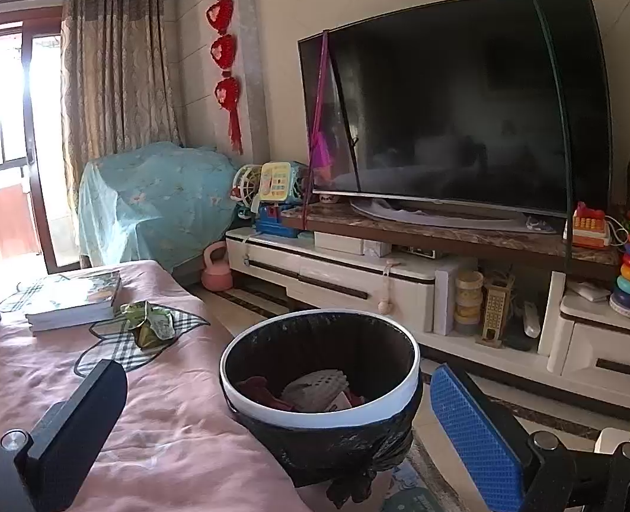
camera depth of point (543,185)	0.96 metres
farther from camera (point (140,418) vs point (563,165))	point (563,165)
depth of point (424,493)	0.41 metres
